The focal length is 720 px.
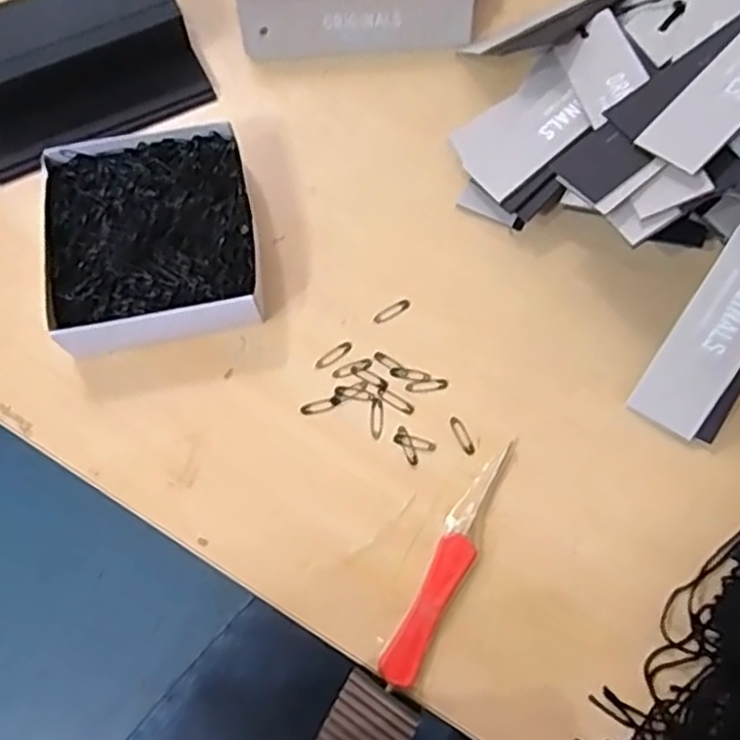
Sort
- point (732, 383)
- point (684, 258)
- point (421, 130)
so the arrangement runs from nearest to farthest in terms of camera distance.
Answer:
point (732, 383)
point (684, 258)
point (421, 130)

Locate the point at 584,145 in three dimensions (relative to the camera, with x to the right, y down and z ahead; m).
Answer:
(0.100, -0.105, 0.337)

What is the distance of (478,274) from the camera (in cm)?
35.9

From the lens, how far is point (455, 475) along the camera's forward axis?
32.5cm

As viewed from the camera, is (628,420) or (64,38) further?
(64,38)

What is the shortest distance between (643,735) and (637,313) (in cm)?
18.4

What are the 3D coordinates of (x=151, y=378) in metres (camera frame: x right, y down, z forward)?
(-0.105, 0.004, 0.349)

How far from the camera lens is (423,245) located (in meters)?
0.367

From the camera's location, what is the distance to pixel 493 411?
33.4 centimetres

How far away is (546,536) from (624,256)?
14.5 centimetres

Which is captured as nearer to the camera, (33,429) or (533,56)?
(33,429)

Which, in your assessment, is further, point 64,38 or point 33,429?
point 64,38

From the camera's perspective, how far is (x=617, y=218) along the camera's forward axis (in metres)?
0.319

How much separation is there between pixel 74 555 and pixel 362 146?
84.1 cm

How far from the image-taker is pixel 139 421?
340mm

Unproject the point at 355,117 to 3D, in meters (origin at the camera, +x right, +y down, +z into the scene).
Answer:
(-0.008, -0.139, 0.398)

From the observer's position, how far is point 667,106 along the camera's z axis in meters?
0.321

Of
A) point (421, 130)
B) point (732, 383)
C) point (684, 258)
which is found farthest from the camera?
point (421, 130)

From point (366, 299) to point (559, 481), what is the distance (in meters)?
0.126

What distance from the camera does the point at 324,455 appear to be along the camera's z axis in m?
0.331

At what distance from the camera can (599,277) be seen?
356 millimetres

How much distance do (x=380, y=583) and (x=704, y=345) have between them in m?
0.176

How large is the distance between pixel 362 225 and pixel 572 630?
21.6 cm
